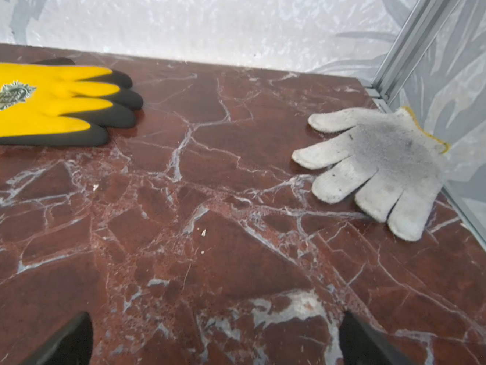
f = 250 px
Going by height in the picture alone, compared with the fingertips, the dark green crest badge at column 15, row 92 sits higher.
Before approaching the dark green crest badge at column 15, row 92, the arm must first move 8.0in left and 2.0in up.
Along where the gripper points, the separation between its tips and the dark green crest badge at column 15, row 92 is 7.8in.
